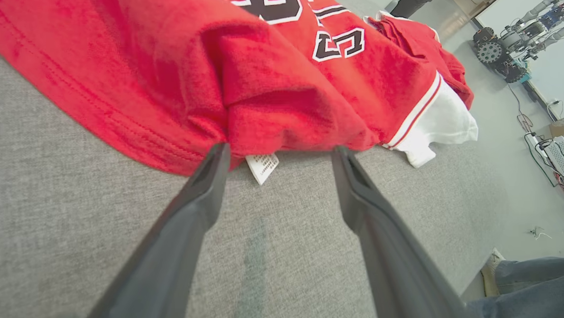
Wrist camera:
please estimate depth for the red garment at x=231, y=63
Use a full sentence.
Answer:
The scene depth at the red garment at x=231, y=63 is 108 millimetres.
Where along the depth axis is the small white tag at x=262, y=167, counting from the camera? Use a full sentence.
Answer:
The camera sees the small white tag at x=262, y=167 at a depth of 159 millimetres.
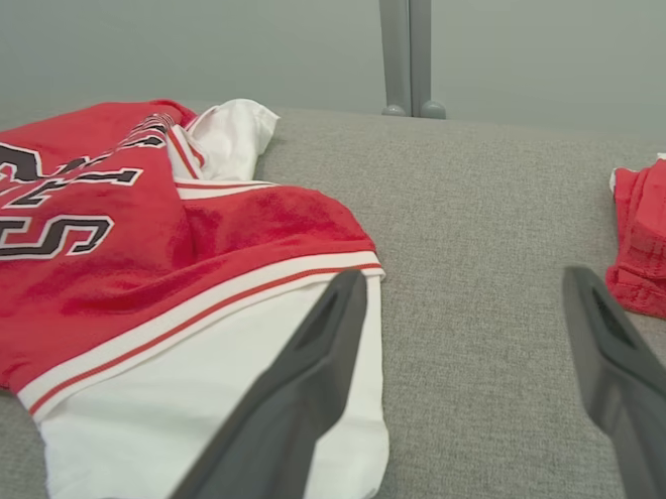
please estimate depth for the spot at x=237, y=478
Tell me briefly.
Answer:
The scene depth at the spot at x=237, y=478 is 68 millimetres.
Where along the depth axis is the jersey at x=3, y=285, counting from the camera? Use a full sentence.
Answer:
The camera sees the jersey at x=3, y=285 at a depth of 271 millimetres.
